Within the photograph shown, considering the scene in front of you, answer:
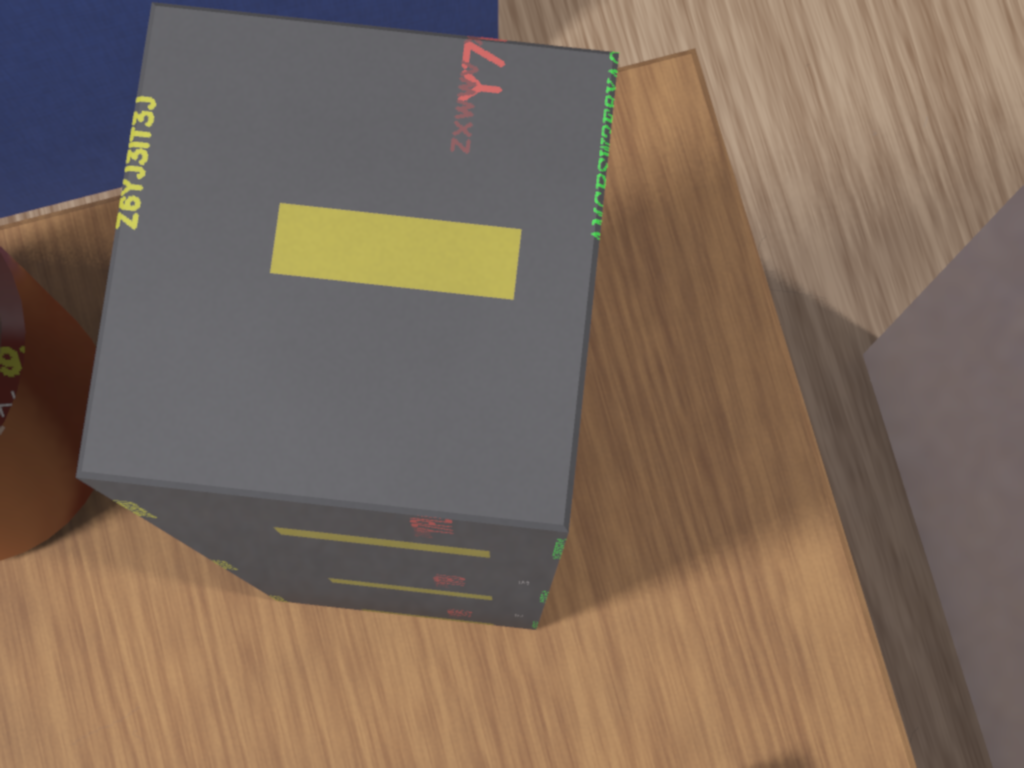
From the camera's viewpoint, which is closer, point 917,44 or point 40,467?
point 40,467

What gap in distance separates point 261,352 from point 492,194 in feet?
0.123

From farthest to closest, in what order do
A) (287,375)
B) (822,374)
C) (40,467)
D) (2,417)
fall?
(822,374), (40,467), (2,417), (287,375)

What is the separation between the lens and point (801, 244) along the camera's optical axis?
3.790ft

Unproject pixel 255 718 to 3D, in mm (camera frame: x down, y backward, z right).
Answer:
(82, -442, -63)

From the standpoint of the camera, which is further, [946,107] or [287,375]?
[946,107]

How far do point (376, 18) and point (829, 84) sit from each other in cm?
33.0

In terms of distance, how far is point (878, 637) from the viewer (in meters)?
1.107

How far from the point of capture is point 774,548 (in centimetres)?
45.1

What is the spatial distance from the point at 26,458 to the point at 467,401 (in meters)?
0.180

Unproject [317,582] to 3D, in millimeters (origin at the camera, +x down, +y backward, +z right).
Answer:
(41, -370, -40)

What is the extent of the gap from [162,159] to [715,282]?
0.797ft

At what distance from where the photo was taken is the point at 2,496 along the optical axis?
0.390m

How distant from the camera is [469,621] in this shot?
0.441 metres

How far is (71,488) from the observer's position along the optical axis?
428 millimetres

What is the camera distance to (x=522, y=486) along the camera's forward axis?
23.4cm

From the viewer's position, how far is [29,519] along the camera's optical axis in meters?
0.419
